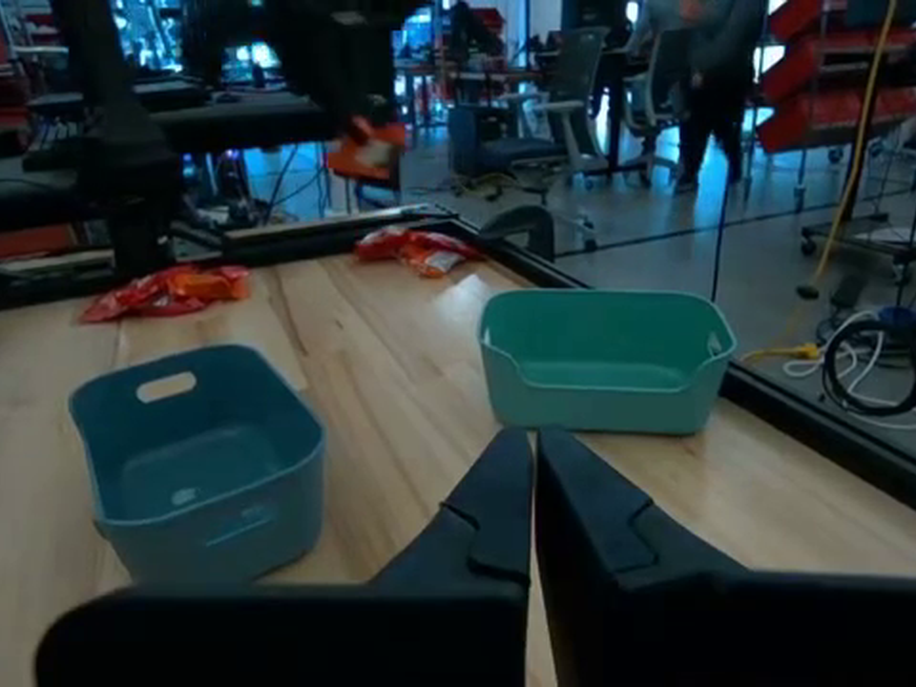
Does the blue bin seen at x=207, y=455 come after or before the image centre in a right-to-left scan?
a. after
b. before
a.
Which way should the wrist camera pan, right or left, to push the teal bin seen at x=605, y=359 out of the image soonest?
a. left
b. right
a.
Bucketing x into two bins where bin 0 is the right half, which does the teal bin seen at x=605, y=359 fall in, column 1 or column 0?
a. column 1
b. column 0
b.
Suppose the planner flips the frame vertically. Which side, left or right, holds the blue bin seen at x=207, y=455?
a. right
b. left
b.
